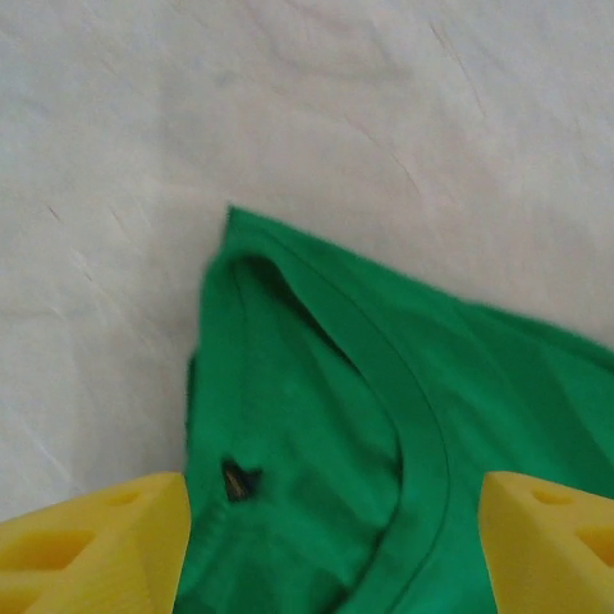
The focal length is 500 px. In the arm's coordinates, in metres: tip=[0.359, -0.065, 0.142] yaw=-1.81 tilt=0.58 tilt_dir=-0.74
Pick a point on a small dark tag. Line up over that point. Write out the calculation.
Small dark tag: pixel (237, 481)
Spot straight below the gripper: (244, 409)
Gap right in the picture ~ -0.004 m
Gap up in the picture ~ -0.028 m
Picture right, in the arm's axes = (cos(yaw), sin(yaw)) = (cos(-1.81), sin(-1.81)) = (-0.237, -0.972)
Picture up, in the arm's axes = (-sin(yaw), cos(yaw)) = (0.972, -0.237)
Move = gap right * picture right + gap up * picture up = -0.004 * (-0.237, -0.972) + (-0.028) * (0.972, -0.237) = (-0.026, 0.011) m
Goal = tip + move = (0.359, -0.065) + (-0.026, 0.011) = (0.333, -0.054) m
Distance to move = sqrt((-0.026)**2 + 0.011**2) = 0.028 m
Lined up before moving (within 0.02 m)? 0.028 >= 0.02, so no
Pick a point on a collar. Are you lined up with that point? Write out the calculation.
Collar: pixel (421, 422)
Spot straight below the gripper: (244, 409)
Gap right in the picture ~ 0.077 m
Gap up in the picture ~ -0.009 m
Picture right, in the arm's axes = (cos(yaw), sin(yaw)) = (cos(-1.81), sin(-1.81)) = (-0.237, -0.972)
Picture up, in the arm's axes = (-sin(yaw), cos(yaw)) = (0.972, -0.237)
Move = gap right * picture right + gap up * picture up = 0.077 * (-0.237, -0.972) + (-0.009) * (0.972, -0.237) = (-0.027, -0.073) m
Goal = tip + move = (0.359, -0.065) + (-0.027, -0.073) = (0.332, -0.138) m
Distance to move = sqrt((-0.027)**2 + (-0.073)**2) = 0.078 m
Lined up (within 0.02 m)? 0.078 >= 0.02, so no
